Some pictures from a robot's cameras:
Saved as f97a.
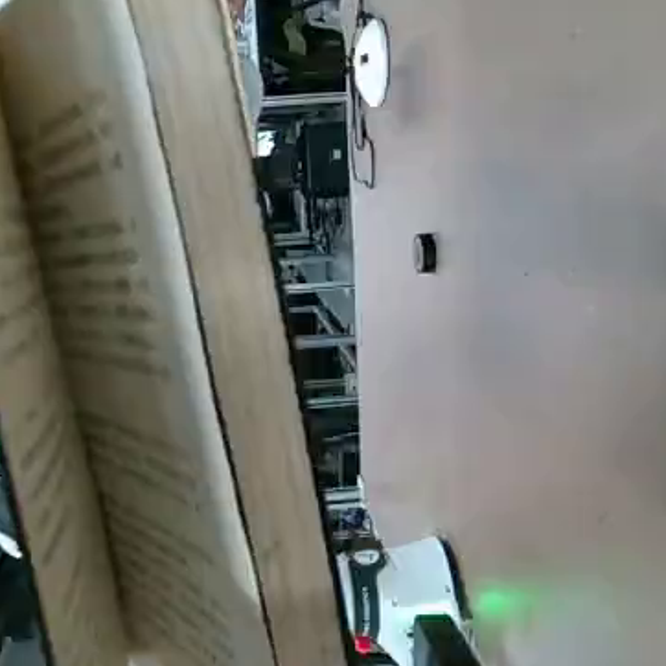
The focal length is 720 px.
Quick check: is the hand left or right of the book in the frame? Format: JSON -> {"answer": "right"}
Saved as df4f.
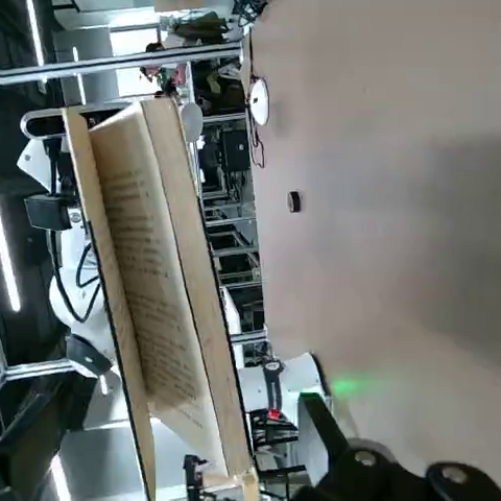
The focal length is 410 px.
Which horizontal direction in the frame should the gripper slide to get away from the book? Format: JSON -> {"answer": "right"}
